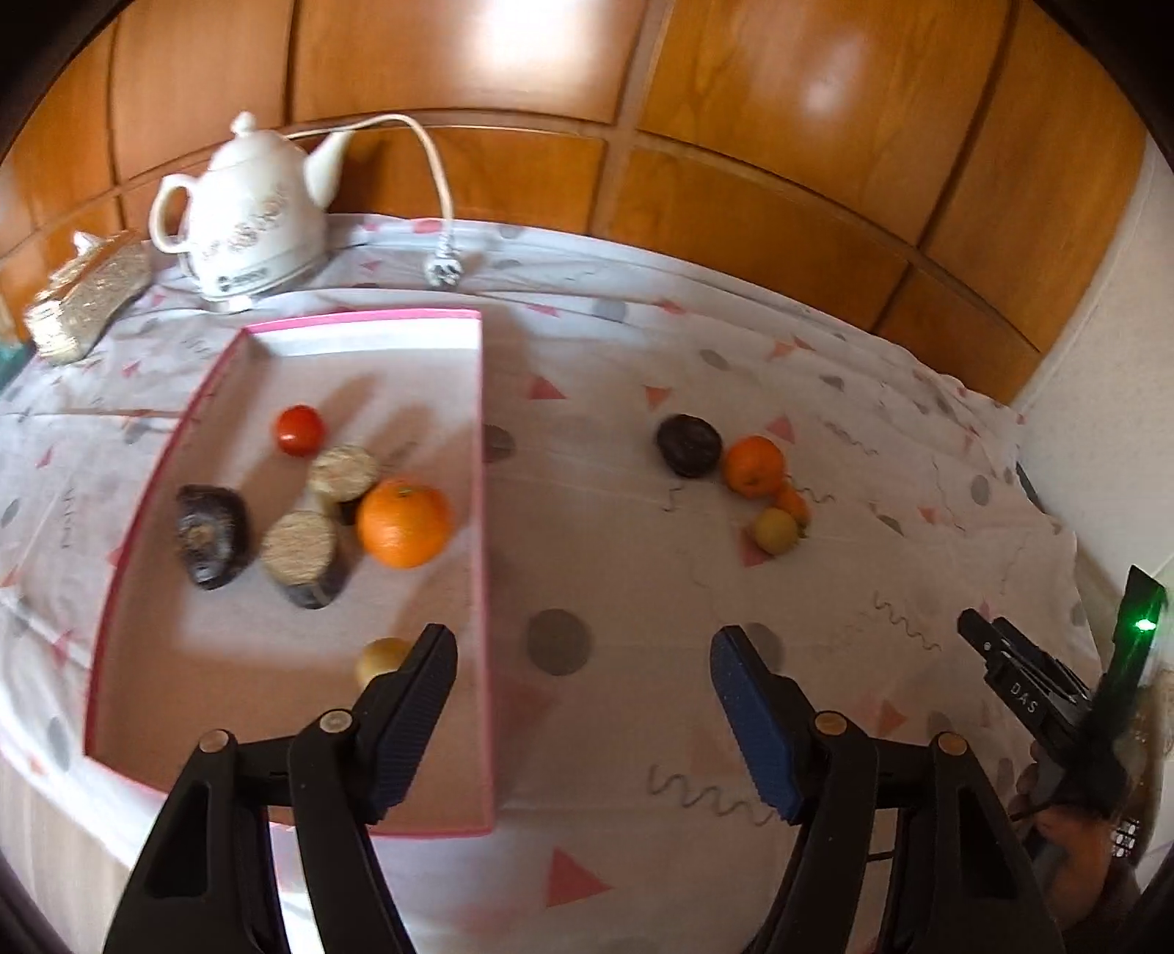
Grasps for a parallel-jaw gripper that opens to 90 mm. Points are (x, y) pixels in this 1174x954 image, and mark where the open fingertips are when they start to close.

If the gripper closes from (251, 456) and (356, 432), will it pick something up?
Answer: Yes

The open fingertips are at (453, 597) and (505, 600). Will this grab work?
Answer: Yes

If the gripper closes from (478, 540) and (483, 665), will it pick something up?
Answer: No

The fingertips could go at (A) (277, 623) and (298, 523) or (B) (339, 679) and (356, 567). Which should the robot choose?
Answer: A

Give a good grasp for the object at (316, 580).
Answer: [[265, 578], [356, 584]]

